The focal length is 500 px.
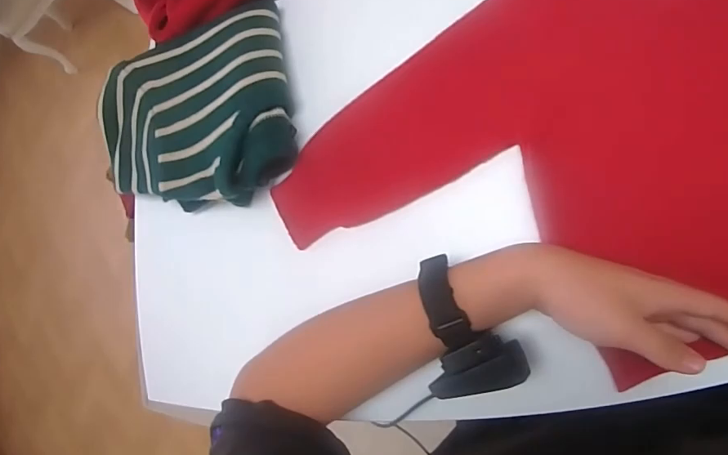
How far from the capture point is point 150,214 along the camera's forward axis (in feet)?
1.818

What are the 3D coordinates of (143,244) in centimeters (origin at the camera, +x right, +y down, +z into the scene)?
(-26.7, 2.7, 56.1)

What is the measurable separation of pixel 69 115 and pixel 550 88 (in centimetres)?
180.7

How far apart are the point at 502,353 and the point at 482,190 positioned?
0.458 feet

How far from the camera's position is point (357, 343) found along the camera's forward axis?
1.264 feet

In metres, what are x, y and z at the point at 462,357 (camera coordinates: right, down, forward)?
(0.067, 0.093, 0.347)

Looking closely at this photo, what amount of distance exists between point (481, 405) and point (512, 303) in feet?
0.400

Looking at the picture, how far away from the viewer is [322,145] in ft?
1.530

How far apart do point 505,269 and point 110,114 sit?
46.6cm

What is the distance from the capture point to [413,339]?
387mm

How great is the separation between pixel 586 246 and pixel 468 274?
0.364 feet

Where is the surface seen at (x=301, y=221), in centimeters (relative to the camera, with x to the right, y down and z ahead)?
(-5.8, -0.5, 46.6)

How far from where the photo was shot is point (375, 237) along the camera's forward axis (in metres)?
0.444

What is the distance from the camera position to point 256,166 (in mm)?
444

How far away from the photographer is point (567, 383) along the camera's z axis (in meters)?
0.369

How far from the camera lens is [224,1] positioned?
480 mm

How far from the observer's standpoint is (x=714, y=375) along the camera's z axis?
33.5 cm
